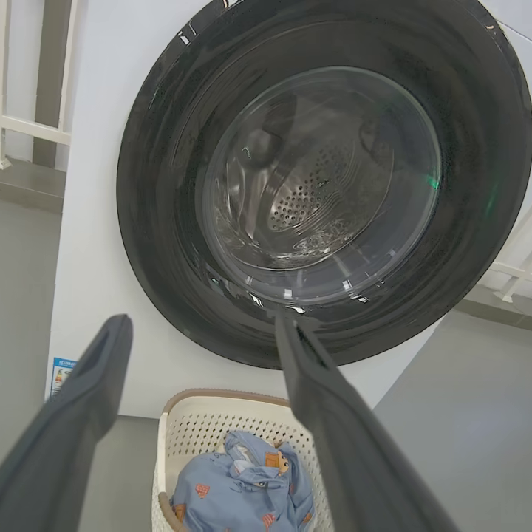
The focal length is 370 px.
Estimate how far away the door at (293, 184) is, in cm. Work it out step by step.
Physical size: about 46.0 cm
Edges: (117, 184), (526, 184)
Size in pixels = 526 - 117 = 409 px
Distance from the camera = focal length * physical size / size in pixels = 370 * 46.0 / 409 = 41.6 cm
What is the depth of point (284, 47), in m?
0.35
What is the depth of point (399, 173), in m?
0.46
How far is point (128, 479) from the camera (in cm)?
53.6
